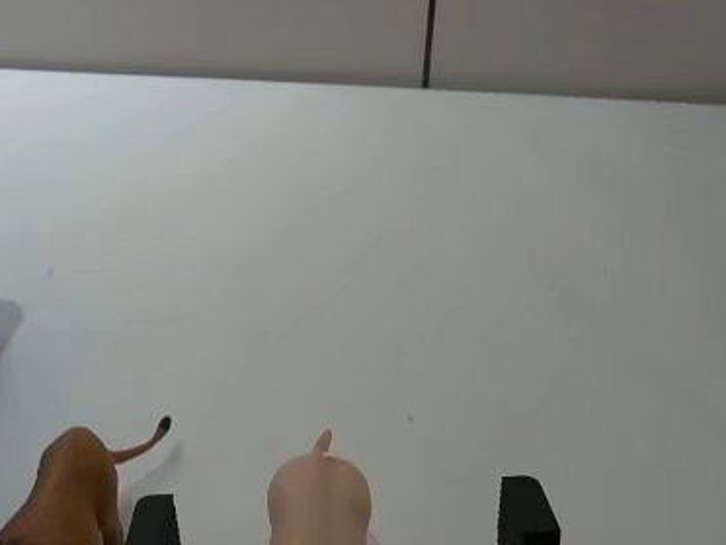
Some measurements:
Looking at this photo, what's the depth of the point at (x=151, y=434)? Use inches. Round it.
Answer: 11 in.
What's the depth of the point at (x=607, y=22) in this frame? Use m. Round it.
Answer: 0.49 m.
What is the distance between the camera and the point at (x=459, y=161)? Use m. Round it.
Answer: 0.43 m.
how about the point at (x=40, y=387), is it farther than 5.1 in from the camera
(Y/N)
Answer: Y.
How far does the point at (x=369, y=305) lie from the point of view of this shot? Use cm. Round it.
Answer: 34 cm.
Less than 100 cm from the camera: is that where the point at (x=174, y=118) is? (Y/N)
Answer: Y.
